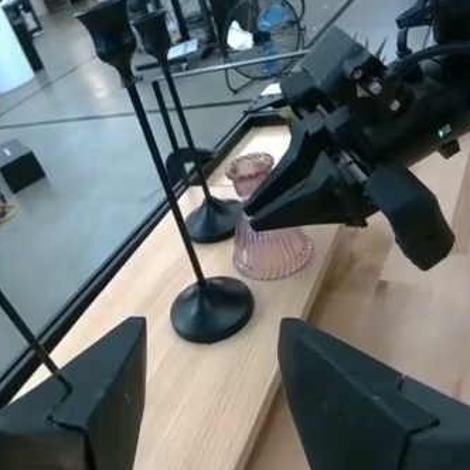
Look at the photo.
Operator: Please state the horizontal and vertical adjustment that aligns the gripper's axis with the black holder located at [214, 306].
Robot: 0.021 m right, 0.103 m down.
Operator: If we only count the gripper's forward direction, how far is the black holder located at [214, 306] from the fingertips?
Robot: 0.225 m.
